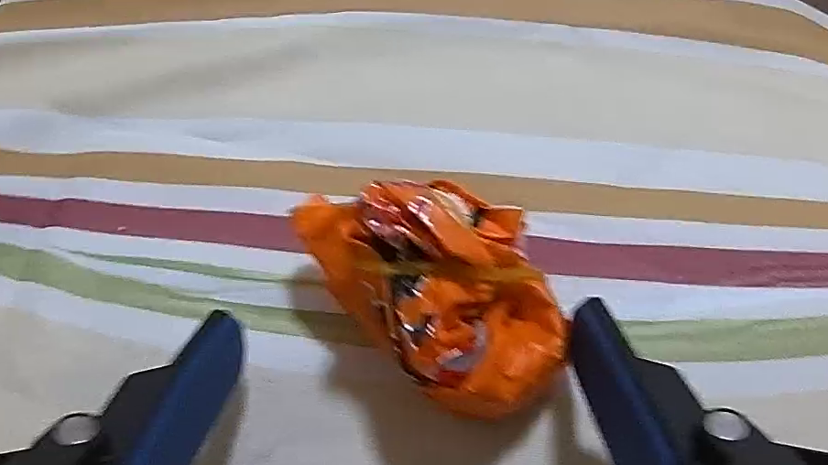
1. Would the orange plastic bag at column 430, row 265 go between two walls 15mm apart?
No
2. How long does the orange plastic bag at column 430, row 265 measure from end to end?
50mm
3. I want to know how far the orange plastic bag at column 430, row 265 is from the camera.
102mm
